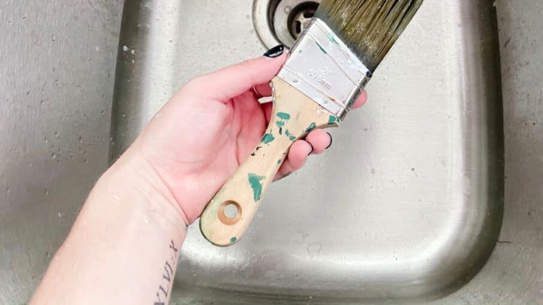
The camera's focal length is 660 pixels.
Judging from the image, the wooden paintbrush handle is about 12 cm long.
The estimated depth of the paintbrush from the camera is 49 cm.
